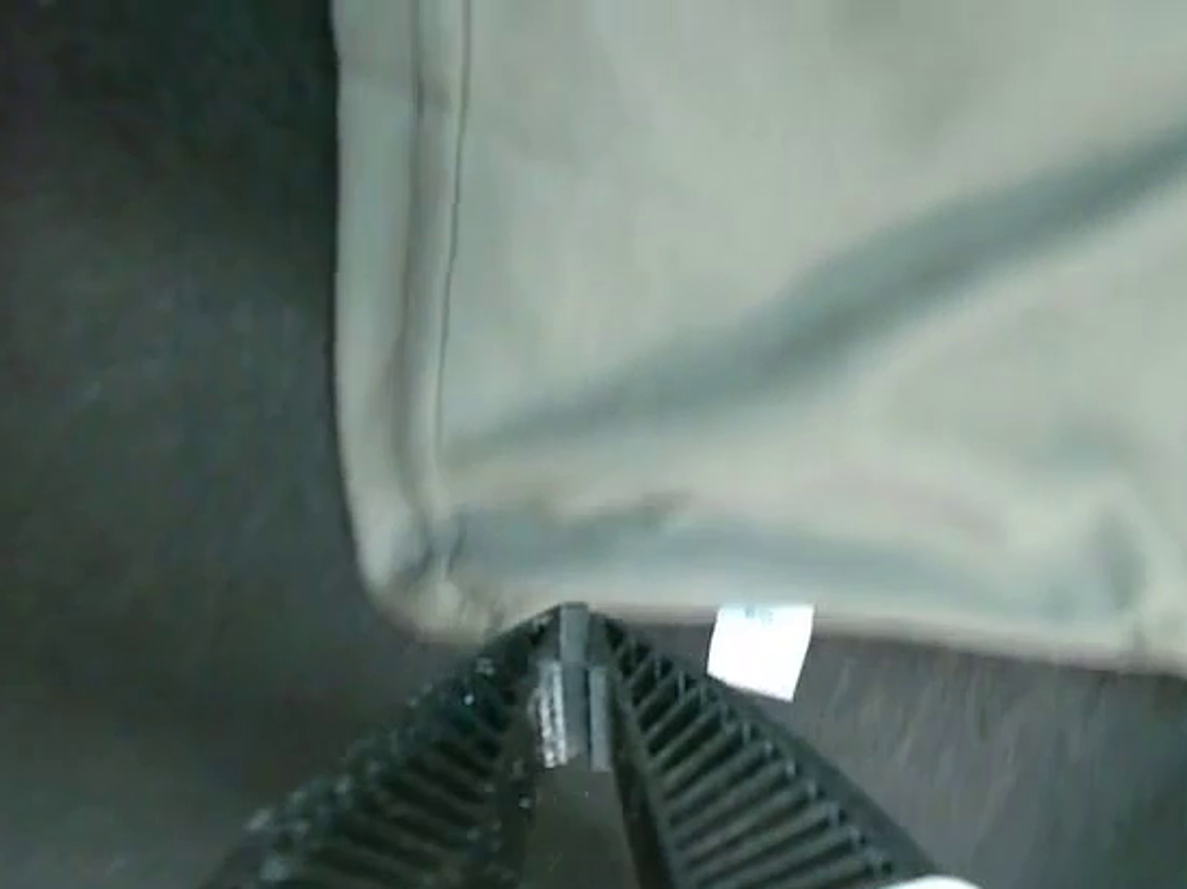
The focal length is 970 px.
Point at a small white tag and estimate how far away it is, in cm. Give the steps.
Pixel: (757, 647)
Edge pixels: (711, 632), (806, 656)
Size in pixels = sqrt((806 - 711)^2 + (656 - 632)^2) = 98 px
Physical size ≈ 2.0 cm
Distance from the camera = focal length * physical size / size in pixels = 970 * 2.0 / 98 = 19.8 cm
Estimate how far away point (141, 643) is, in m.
0.21
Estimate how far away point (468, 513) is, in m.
0.20
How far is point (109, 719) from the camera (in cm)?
21.8
